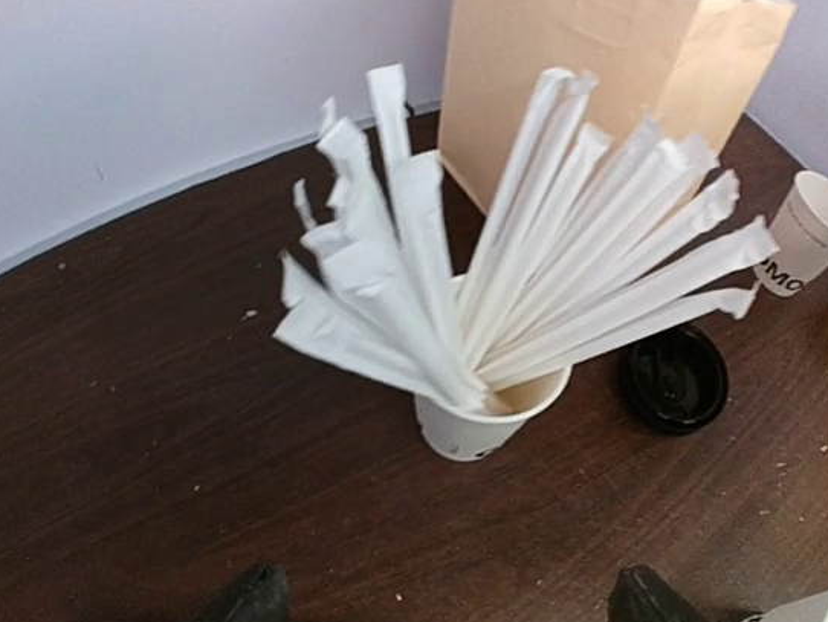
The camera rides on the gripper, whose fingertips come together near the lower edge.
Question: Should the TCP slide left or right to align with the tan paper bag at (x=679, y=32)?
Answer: Relative to the gripper, the tan paper bag at (x=679, y=32) is on the right.

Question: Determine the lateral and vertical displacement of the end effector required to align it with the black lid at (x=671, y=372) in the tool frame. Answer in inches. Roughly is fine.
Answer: The alignment correction needed for the black lid at (x=671, y=372) in gripper coordinates is 7 in to the right and 4 in down.

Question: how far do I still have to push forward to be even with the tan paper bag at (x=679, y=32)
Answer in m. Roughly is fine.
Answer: Moving straight along its axis, the tool tip reaches the level of the tan paper bag at (x=679, y=32) after 0.19 m.

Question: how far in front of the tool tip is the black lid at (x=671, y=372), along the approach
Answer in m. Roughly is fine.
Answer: The axial distance from the jaws to the black lid at (x=671, y=372) is 0.26 m.

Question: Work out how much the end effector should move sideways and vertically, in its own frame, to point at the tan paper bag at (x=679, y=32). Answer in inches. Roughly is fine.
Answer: In the end effector's frame, pointing the fingers straight at the tan paper bag at (x=679, y=32) calls for a shift of 4 in to the right and 5 in up.

